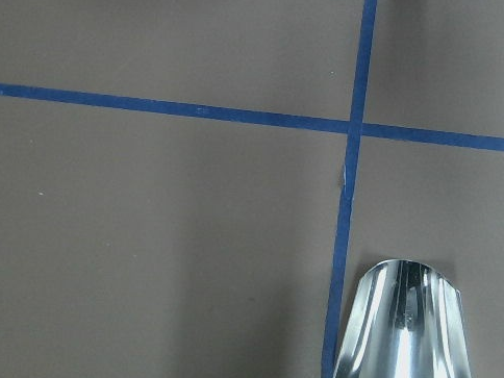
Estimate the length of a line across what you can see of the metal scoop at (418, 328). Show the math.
Real size ≈ 8.3 cm
Opposite edges: (347, 328), (462, 328)
Size in pixels = 462 − 347 = 115 px
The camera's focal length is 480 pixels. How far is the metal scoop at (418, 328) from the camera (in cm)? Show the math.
Distance = focal length × real size / size in pixels = 480 × 8.3 / 115 = 34.6 cm
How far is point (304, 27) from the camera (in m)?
0.377
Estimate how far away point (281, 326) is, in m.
0.365
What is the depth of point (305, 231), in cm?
36.8
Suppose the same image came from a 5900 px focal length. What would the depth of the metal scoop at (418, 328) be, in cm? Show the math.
Distance = focal length × real size / size in pixels = 5900 × 8.3 / 115 = 425.8 cm
